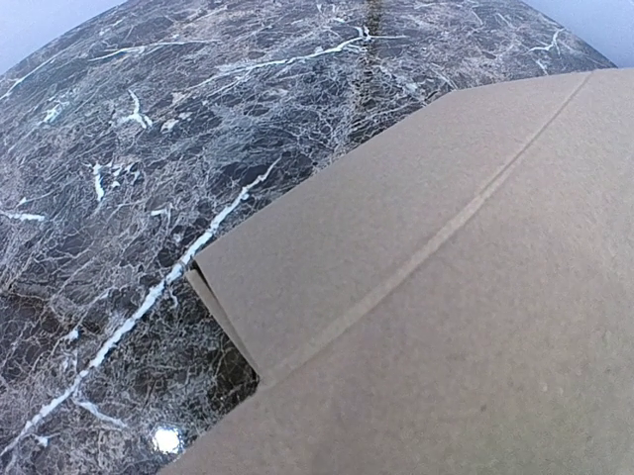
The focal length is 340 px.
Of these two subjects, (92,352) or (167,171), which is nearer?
(92,352)

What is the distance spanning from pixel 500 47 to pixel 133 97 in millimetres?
400

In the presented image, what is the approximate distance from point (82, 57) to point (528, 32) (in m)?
0.59

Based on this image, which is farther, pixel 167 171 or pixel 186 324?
pixel 167 171

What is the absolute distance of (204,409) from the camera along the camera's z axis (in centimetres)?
14.9

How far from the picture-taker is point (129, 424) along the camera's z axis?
0.470 ft

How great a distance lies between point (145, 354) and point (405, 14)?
1.401 feet

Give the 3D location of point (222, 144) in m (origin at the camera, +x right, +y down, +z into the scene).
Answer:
(-0.061, -0.067, 0.229)

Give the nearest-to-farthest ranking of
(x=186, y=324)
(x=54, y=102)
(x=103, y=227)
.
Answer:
(x=186, y=324) < (x=103, y=227) < (x=54, y=102)

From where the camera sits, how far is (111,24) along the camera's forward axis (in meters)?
0.35

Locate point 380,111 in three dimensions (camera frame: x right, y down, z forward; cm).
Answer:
(5.6, -9.8, 24.5)

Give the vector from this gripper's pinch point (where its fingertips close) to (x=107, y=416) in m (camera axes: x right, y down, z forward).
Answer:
(-0.111, 0.042, 0.052)

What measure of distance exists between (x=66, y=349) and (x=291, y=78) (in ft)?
0.86

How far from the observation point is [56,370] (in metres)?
0.15

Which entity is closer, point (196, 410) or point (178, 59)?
point (196, 410)

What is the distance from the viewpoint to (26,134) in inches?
9.94

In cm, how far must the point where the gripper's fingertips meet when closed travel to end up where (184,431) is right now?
9.3

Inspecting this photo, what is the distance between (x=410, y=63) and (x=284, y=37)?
0.418 feet

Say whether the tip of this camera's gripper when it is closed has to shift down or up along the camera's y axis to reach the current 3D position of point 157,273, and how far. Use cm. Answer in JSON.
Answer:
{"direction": "up", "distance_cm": 3.4}

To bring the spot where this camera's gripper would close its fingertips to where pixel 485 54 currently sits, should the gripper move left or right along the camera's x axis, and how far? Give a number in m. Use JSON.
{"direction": "right", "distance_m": 0.191}

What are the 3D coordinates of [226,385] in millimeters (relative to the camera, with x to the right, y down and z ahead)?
(-41, 73, 156)

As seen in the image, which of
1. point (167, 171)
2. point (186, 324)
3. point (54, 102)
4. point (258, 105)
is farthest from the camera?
point (54, 102)

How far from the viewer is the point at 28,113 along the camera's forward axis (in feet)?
0.88

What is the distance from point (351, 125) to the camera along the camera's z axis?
237 mm

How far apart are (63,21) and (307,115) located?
0.48 metres

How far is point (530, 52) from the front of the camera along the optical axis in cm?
31.2

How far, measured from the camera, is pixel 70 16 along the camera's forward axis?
0.37 metres
